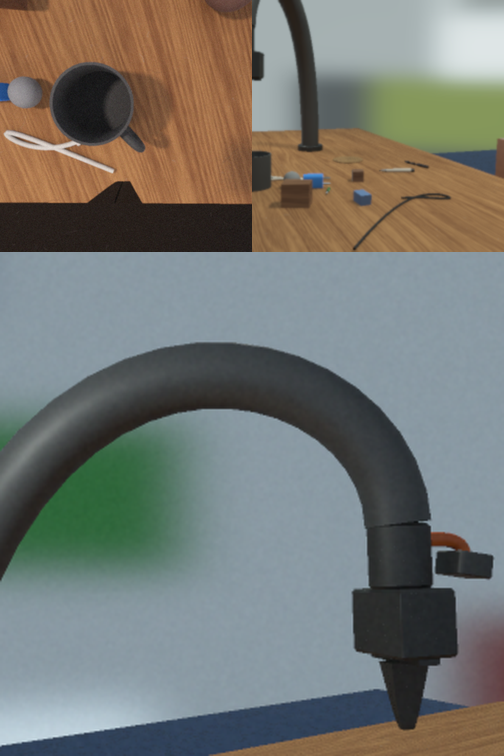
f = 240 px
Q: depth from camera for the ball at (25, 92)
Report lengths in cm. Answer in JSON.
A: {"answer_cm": 29.0}
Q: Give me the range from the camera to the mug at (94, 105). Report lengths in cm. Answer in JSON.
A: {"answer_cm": 32.5}
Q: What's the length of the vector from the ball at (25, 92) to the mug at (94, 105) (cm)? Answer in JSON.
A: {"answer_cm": 8.5}
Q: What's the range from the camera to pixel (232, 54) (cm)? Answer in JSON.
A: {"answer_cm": 31.4}
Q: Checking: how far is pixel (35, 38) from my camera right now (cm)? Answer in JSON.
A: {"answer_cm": 31.8}
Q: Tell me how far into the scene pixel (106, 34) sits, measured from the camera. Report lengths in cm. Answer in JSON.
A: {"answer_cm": 31.5}
